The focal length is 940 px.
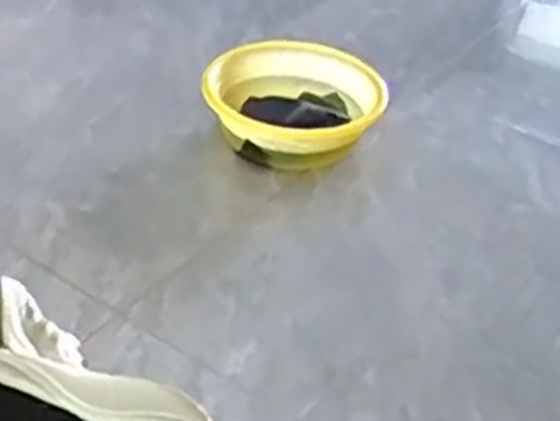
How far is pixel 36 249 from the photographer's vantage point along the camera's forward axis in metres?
1.282

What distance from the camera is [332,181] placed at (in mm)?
1459

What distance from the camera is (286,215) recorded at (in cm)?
139.6

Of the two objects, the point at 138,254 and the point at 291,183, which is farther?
the point at 291,183

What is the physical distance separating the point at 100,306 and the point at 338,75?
1.972ft

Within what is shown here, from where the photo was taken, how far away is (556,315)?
126.3 centimetres

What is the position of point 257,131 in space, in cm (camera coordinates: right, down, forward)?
(-3.4, -11.8, 141.8)

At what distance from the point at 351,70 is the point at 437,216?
0.310 m

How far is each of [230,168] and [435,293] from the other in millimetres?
394

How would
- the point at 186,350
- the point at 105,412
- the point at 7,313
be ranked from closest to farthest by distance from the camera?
the point at 105,412 → the point at 7,313 → the point at 186,350

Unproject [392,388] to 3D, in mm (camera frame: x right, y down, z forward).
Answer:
(137, 217, 1151)

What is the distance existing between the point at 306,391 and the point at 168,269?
27.3 centimetres

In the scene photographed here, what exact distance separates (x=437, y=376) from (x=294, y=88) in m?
0.605

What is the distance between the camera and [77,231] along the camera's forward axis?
52.05 inches

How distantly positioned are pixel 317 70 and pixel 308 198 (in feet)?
0.814

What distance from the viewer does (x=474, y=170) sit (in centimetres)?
149.0

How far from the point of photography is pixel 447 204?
142.7 centimetres

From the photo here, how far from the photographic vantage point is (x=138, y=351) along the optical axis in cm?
112.9

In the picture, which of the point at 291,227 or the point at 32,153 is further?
the point at 32,153

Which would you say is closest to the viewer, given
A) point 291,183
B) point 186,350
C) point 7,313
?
point 7,313

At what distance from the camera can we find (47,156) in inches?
60.06

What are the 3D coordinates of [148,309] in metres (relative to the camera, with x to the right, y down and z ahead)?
(-0.170, 0.128, 1.212)

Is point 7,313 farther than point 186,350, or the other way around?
point 186,350
